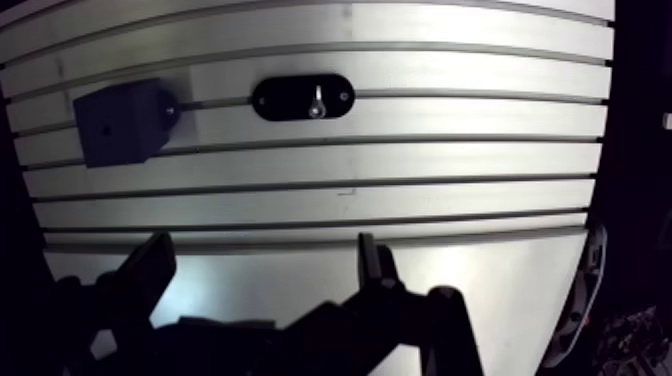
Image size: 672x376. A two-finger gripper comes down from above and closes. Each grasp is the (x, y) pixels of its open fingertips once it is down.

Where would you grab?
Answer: [[137, 79], [154, 158]]

